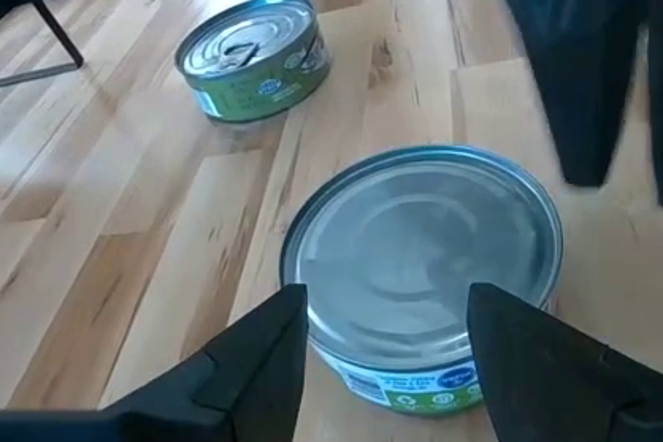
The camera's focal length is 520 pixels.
Camera frame question: should the TCP go up or down to point at the green-labelled tuna tin at pixel [254, 56]?
up
Does the end effector need a leftward or rightward shift to align with the green-labelled tuna tin at pixel [254, 56]?
left
How far must you still advance to be level with the green-labelled tuna tin at pixel [254, 56], in inches?
7.5 in
